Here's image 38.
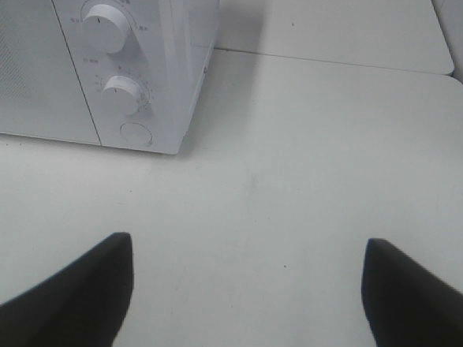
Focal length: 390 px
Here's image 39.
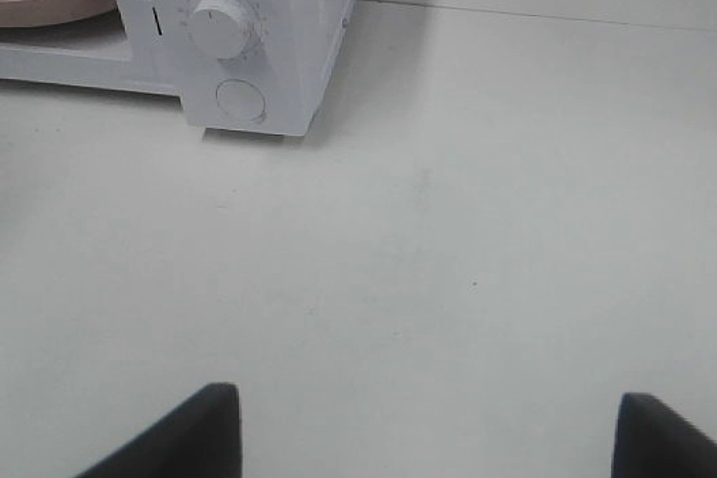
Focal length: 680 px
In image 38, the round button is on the left.
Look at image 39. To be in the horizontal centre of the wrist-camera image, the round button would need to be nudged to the right.
